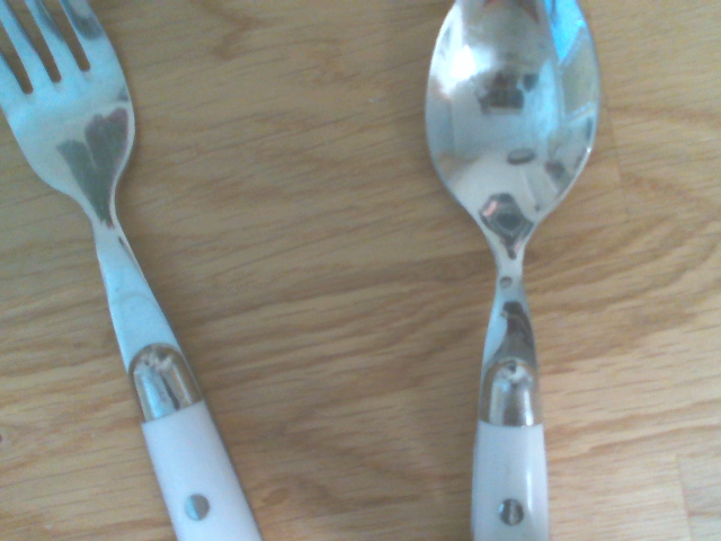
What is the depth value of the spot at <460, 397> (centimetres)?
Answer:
14.6 centimeters
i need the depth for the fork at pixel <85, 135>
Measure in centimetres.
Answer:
14.5 centimeters
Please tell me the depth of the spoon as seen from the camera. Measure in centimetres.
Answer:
13.8 centimeters
